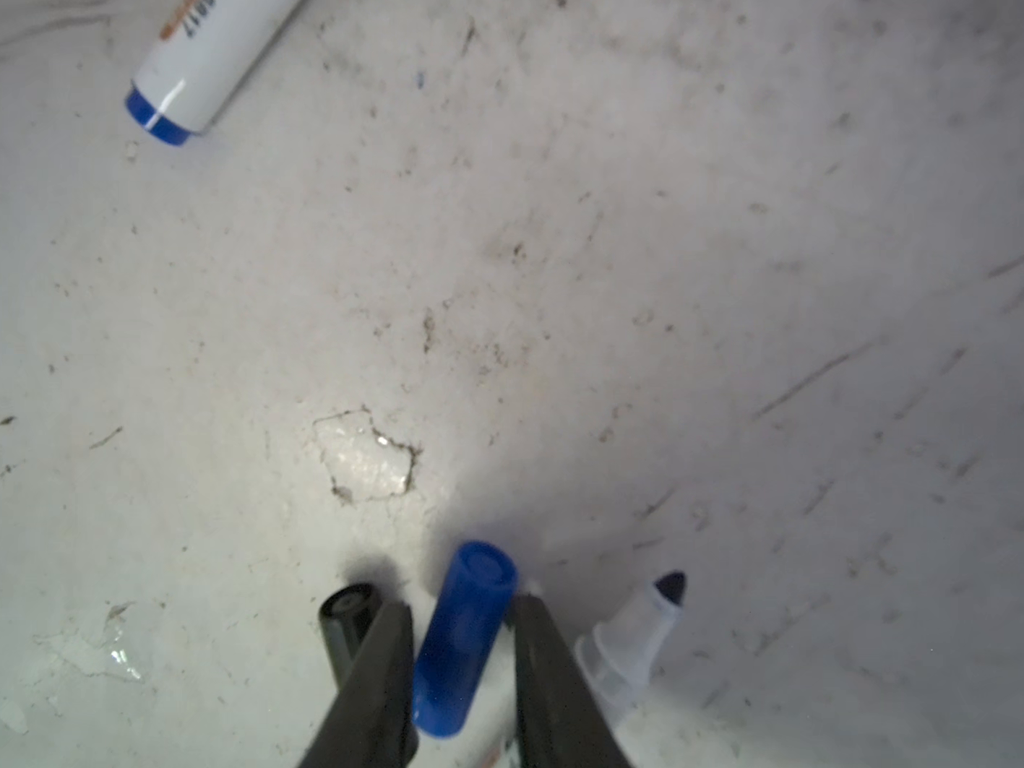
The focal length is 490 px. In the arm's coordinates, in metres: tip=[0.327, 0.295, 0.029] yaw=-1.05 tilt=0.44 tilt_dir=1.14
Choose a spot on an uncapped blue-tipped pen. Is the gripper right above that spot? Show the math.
Uncapped blue-tipped pen: pixel (634, 639)
Going straight down, the gripper lands at: (459, 627)
Error right in the image ≈ 0.033 m
Error up in the image ≈ -0.002 m
Image right, in the arm's axes = (cos(yaw), sin(yaw)) = (cos(-1.05), sin(-1.05)) = (0.498, -0.867)
Image up, in the arm's axes = (-sin(yaw), cos(yaw)) = (0.867, 0.498)
Move = error right · image right + error up · image up = 0.033 · (0.498, -0.867) + (-0.002) · (0.867, 0.498) = (0.015, -0.030) m
New position = tip + move = (0.327, 0.295) + (0.015, -0.030) = (0.342, 0.265) m
Distance to move = √(0.015² + (-0.030)²) = 0.034 m
Lined up (within 0.02 m)? 0.034 ≥ 0.02, so no
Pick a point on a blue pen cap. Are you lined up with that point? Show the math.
Blue pen cap: pixel (466, 639)
Going straight down, the gripper lands at: (459, 627)
Error right in the image ≈ 0.003 m
Error up in the image ≈ -0.001 m
Image right, in the arm's axes = (cos(yaw), sin(yaw)) = (cos(-1.05), sin(-1.05)) = (0.498, -0.867)
Image up, in the arm's axes = (-sin(yaw), cos(yaw)) = (0.867, 0.498)
Move = error right · image right + error up · image up = 0.003 · (0.498, -0.867) + (-0.001) · (0.867, 0.498) = (0.001, -0.003) m
New position = tip + move = (0.327, 0.295) + (0.001, -0.003) = (0.328, 0.292) m
Distance to move = √(0.001² + (-0.003)²) = 0.003 m
Lined up (within 0.02 m)? 0.003 < 0.02, so yes
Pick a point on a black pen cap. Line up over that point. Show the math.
Black pen cap: pixel (345, 620)
Going straight down, the gripper lands at: (459, 627)
Error right in the image ≈ -0.023 m
Error up in the image ≈ -0.003 m
Image right, in the arm's axes = (cos(yaw), sin(yaw)) = (cos(-1.05), sin(-1.05)) = (0.498, -0.867)
Image up, in the arm's axes = (-sin(yaw), cos(yaw)) = (0.867, 0.498)
Move = error right · image right + error up · image up = -0.023 · (0.498, -0.867) + (-0.003) · (0.867, 0.498) = (-0.014, 0.018) m
New position = tip + move = (0.327, 0.295) + (-0.014, 0.018) = (0.313, 0.313) m
Distance to move = √((-0.014)² + 0.018²) = 0.023 m
Lined up before the move (within 0.02 m)? 0.023 ≥ 0.02, so no
